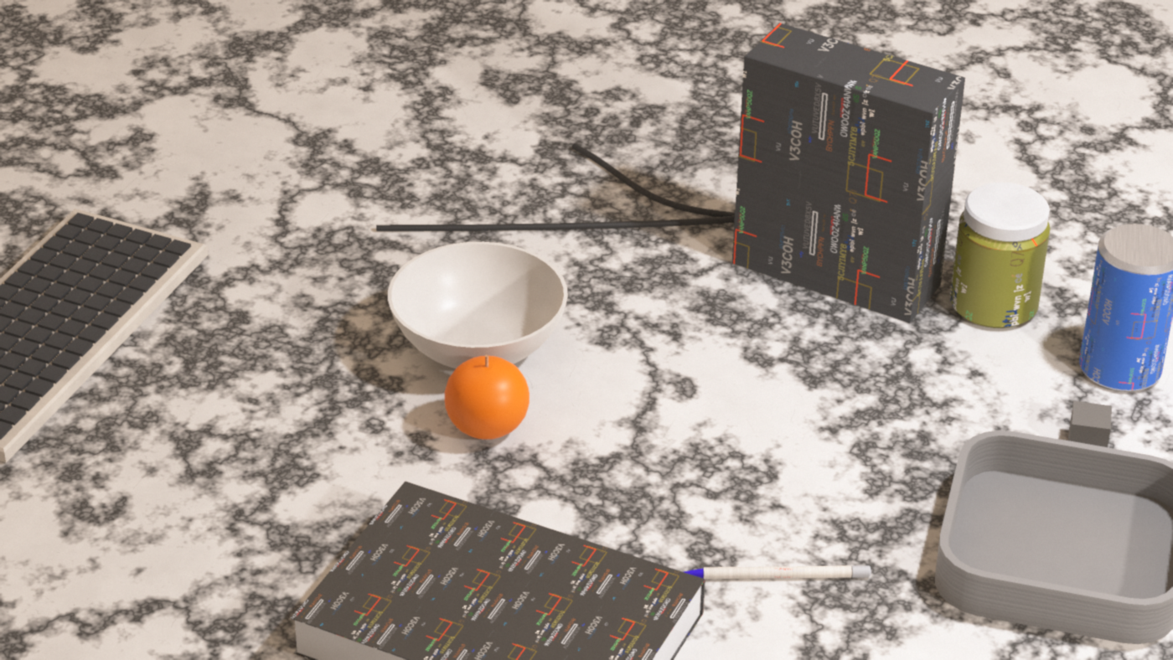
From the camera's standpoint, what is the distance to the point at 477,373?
1968mm

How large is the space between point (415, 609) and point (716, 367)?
0.394 metres

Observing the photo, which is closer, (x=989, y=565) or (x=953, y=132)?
(x=989, y=565)

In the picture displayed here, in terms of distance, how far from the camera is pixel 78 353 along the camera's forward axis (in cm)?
205.1

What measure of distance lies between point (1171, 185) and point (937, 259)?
0.287m

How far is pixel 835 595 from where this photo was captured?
1.863 meters

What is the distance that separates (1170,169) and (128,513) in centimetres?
98.8

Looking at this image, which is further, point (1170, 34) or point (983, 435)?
point (1170, 34)

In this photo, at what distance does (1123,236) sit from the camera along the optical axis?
2017mm

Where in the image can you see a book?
(490, 592)

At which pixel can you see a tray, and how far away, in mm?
(1060,537), 1912 mm

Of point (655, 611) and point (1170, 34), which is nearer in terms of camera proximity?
point (655, 611)

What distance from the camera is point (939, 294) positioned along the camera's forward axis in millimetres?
2160

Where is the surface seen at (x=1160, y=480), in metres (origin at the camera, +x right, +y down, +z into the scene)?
(0.428, 0.112, 1.937)

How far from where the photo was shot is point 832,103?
80.65 inches

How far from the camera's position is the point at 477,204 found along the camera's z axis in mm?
2257

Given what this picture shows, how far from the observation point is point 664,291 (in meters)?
2.158

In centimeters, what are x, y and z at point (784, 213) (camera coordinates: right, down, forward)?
(16.3, -9.5, 213.3)

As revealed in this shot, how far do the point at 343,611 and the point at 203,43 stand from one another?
0.847m
